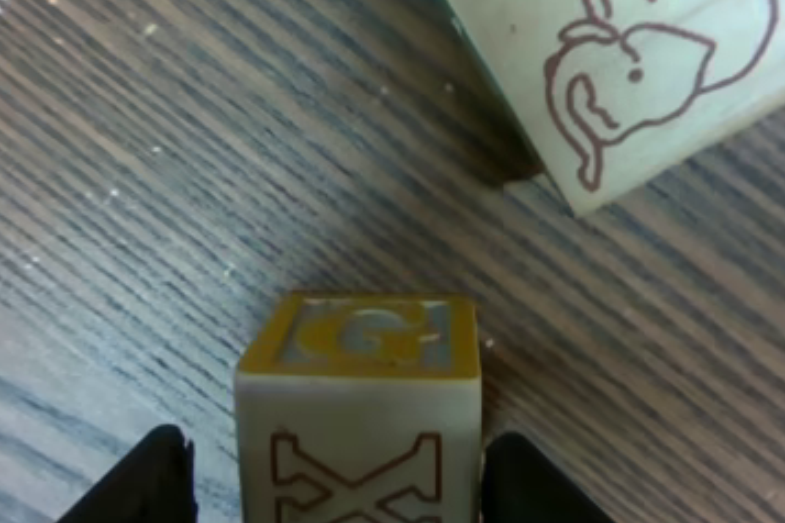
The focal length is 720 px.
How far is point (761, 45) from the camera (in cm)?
7.0
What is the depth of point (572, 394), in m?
0.112
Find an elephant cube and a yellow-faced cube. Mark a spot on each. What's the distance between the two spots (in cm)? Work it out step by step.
Elephant cube: at (643, 25), depth ≈ 7.1 cm
Yellow-faced cube: at (359, 365), depth ≈ 8.9 cm
Offset in the image plane ≈ 4.8 cm
Depth offset = 8.9 - 7.1 = 1.8 cm
Straight-line distance = √(offset in the image plane² + depth offset²) = √(4.8² + 1.8²) = 5.1 cm
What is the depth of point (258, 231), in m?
0.113
